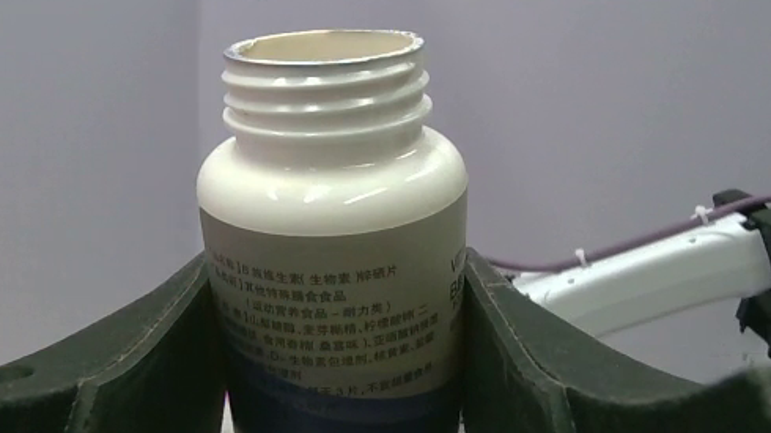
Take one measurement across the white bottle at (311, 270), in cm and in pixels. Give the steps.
Physical span ≈ 4.4 cm
Opposite edges: (210, 270), (461, 270)
Span in the image = 461 - 210 = 251 px
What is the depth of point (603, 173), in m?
0.787
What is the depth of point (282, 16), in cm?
86.5
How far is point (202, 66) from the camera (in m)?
0.954
